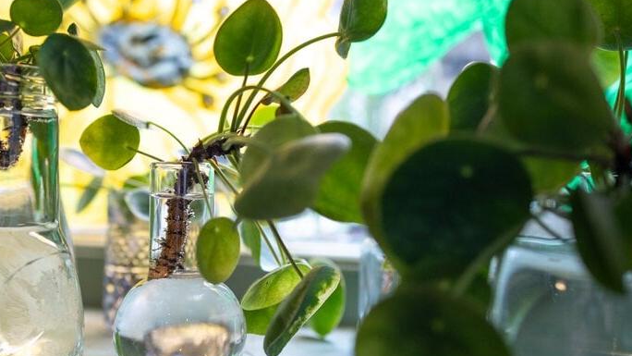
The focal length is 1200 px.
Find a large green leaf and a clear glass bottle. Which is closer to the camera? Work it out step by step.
Large green leaf: pixel (453, 207), depth ≈ 44.5 cm
Clear glass bottle: pixel (6, 256), depth ≈ 55.1 cm
Comparison: 44.5 < 55.1
Closer: large green leaf
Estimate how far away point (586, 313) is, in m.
0.500
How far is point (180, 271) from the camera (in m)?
0.576
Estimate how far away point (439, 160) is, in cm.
44.1
